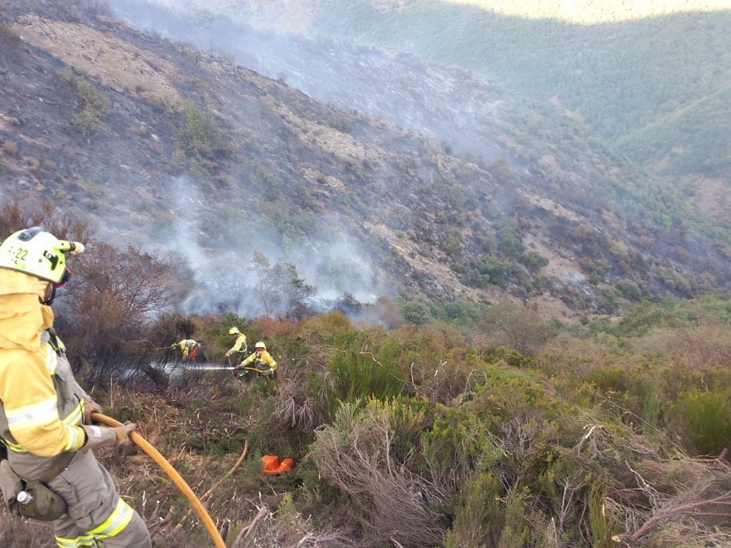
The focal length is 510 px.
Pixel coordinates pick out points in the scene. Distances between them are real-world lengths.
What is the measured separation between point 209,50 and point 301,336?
3426 cm

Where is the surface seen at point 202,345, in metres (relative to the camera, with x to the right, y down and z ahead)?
(-2.50, 1.11, 7.83)

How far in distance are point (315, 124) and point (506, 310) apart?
17371mm

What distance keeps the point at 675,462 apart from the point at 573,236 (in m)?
28.5

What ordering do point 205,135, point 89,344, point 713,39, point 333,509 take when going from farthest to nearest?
point 713,39 → point 205,135 → point 89,344 → point 333,509

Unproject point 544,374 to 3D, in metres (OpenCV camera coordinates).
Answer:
(1.93, 1.09, 5.53)

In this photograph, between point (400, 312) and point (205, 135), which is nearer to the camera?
point (400, 312)

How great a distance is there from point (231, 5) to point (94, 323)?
85.0 metres

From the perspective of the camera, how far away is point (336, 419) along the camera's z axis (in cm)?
389

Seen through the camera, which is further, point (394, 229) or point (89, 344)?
point (394, 229)

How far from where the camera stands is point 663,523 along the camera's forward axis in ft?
8.27

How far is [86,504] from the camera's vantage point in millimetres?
2508

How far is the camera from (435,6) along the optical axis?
77150mm

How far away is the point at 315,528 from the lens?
10.6 feet

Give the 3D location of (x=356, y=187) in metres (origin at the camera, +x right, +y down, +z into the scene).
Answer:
(-0.43, -4.28, 25.21)

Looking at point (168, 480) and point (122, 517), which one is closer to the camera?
point (122, 517)

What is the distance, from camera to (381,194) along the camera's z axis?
25866 mm

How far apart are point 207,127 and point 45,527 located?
66.6 ft

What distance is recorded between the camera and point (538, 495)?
298 centimetres

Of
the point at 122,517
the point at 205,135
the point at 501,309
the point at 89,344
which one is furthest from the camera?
the point at 205,135

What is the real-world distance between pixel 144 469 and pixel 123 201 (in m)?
13.6

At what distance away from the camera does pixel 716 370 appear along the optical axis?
5.46 m

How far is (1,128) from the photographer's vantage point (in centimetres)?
1556
